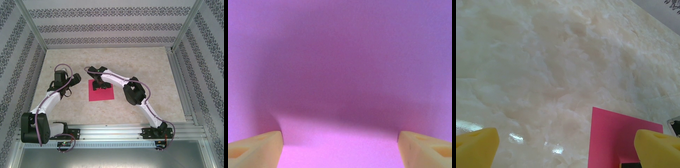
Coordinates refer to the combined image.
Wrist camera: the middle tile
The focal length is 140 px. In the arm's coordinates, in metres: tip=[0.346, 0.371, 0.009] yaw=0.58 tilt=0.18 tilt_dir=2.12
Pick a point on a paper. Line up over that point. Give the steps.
Paper: at (340, 70)
Going straight down, the gripper lands at: (340, 137)
Error right in the picture ≈ -0.001 m
Error up in the picture ≈ 0.046 m
Picture right, in the arm's axes = (cos(yaw), sin(yaw)) = (cos(0.58), sin(0.58)) = (0.836, 0.548)
Picture up, in the arm's axes = (-sin(yaw), cos(yaw)) = (-0.548, 0.836)
Move = error right × picture right + error up × picture up = -0.001 × (0.836, 0.548) + 0.046 × (-0.548, 0.836) = (-0.026, 0.038) m
New position = tip + move = (0.346, 0.371) + (-0.026, 0.038) = (0.320, 0.409) m
Distance to move = √((-0.026)² + 0.038²) = 0.046 m
Lined up before moving (within 0.02 m)? 0.046 ≥ 0.02, so no
